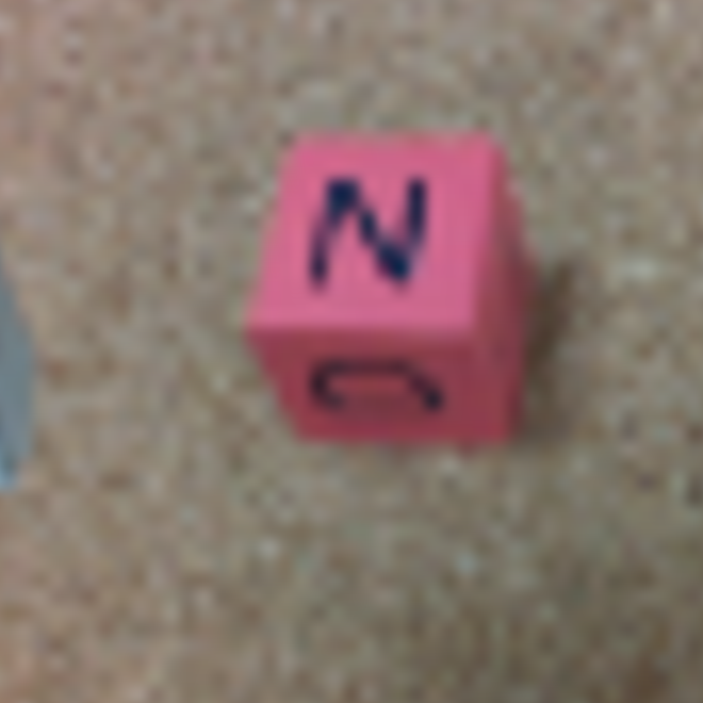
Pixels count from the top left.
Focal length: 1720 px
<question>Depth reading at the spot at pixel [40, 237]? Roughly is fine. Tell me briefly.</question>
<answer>Depth: 311 millimetres.</answer>
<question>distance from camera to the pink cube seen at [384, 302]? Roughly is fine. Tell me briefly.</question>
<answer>Looks like 246 millimetres.</answer>
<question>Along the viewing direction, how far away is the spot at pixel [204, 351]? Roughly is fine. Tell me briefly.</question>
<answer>It's 290 millimetres away.</answer>
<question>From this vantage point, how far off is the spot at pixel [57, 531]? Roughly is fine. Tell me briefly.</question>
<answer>Depth: 278 millimetres.</answer>
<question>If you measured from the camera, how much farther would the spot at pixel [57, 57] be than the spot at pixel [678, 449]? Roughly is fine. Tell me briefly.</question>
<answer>73 millimetres.</answer>
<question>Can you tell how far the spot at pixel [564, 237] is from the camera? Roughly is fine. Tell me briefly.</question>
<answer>Approximately 286 millimetres.</answer>
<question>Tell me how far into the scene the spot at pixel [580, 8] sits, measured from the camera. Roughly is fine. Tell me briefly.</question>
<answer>Estimated at 312 millimetres.</answer>
